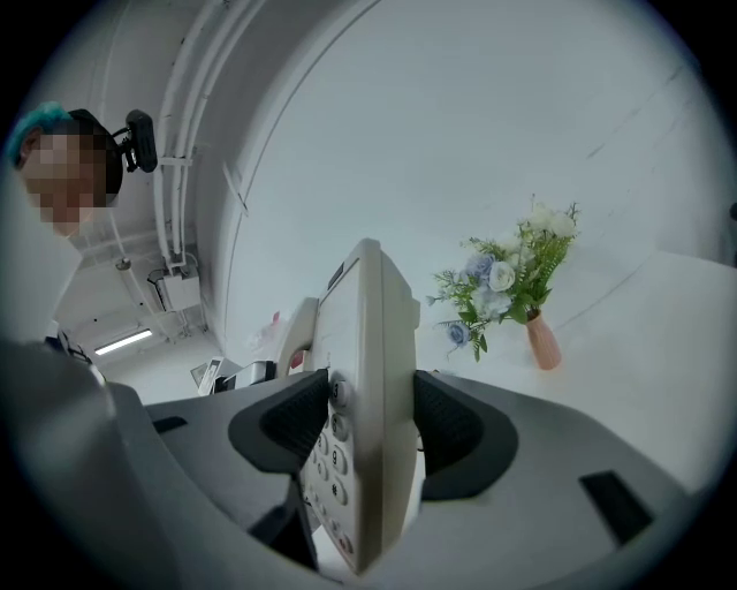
Find the distance between point (245,310) and the camera. Use cm. Tell me briefly. Answer: Point (245,310) appears at a camera distance of 133.1 centimetres.
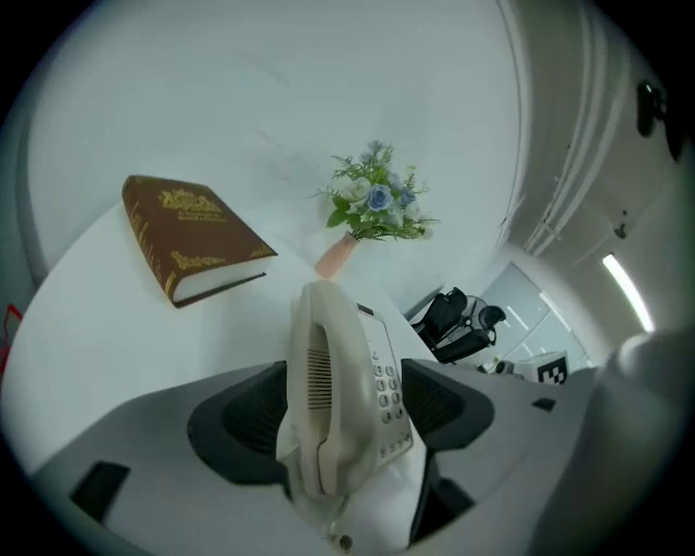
Find the distance between point (418,247) and the camera. Use cm. Tell me briefly. Answer: Point (418,247) appears at a camera distance of 80.6 centimetres.
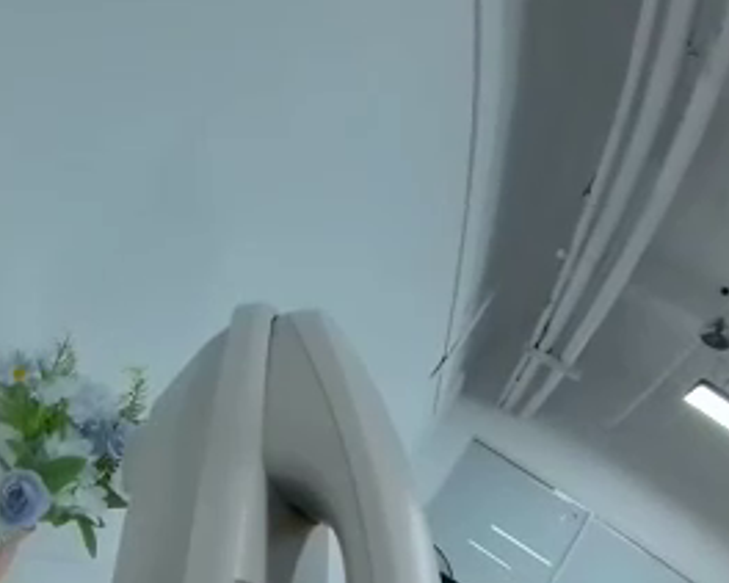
Find the distance between point (592,51) and the camera. Use cm. Tell me briefly. Answer: Point (592,51) appears at a camera distance of 182.0 centimetres.
